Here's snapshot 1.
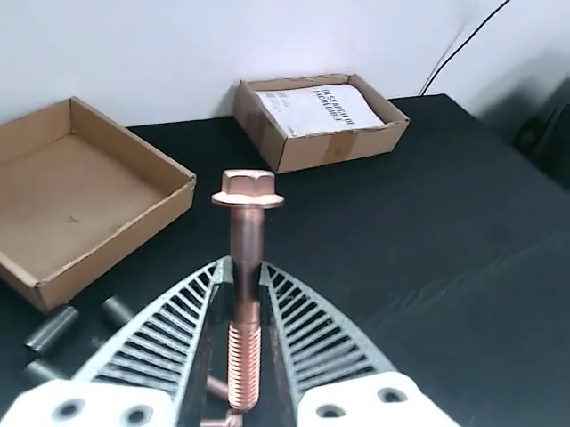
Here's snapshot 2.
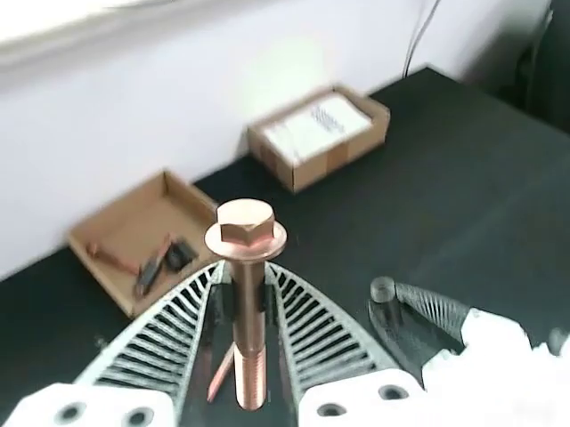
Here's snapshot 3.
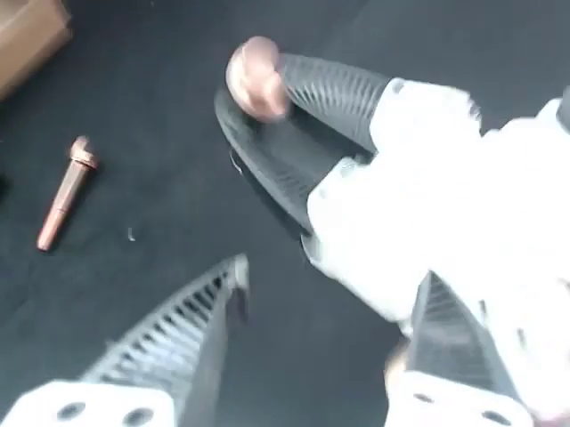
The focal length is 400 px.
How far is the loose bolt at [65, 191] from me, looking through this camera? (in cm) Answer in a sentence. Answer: Relative to the camera, the loose bolt at [65, 191] sits at a depth of 28.0 centimetres.
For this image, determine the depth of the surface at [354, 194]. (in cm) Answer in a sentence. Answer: The photo places the surface at [354, 194] at a depth of 14.2 centimetres.
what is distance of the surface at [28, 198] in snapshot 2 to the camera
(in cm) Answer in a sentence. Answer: Looking through the camera, the surface at [28, 198] in snapshot 2 is about 46.3 centimetres away.
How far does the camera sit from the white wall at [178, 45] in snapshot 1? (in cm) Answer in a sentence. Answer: The camera is separated from the white wall at [178, 45] in snapshot 1 by 46.3 centimetres.
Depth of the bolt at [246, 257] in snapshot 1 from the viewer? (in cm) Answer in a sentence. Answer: The camera is separated from the bolt at [246, 257] in snapshot 1 by 13.0 centimetres.
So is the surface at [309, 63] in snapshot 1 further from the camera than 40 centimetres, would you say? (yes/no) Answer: Yes
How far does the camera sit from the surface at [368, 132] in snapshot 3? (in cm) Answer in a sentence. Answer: Looking through the camera, the surface at [368, 132] in snapshot 3 is about 15.3 centimetres away.
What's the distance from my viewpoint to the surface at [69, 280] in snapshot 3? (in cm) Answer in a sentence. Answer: The surface at [69, 280] in snapshot 3 has a depth from the camera of 27.2 centimetres.
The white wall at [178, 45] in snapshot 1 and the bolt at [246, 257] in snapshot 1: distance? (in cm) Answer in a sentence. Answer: The actual distance between the white wall at [178, 45] in snapshot 1 and the bolt at [246, 257] in snapshot 1 is close to 40.2 centimetres.
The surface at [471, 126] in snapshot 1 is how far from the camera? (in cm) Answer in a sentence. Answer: The surface at [471, 126] in snapshot 1 has a depth from the camera of 72.5 centimetres.
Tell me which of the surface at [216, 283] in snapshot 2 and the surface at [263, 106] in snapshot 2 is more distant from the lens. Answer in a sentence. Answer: Out of the surface at [216, 283] in snapshot 2 and the surface at [263, 106] in snapshot 2, the one further from the camera is the surface at [263, 106] in snapshot 2.
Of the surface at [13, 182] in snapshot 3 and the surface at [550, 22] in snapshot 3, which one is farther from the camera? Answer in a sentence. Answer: Comparing the surface at [550, 22] in snapshot 3 with the surface at [13, 182] in snapshot 3, the object at greater depth is the surface at [550, 22] in snapshot 3.
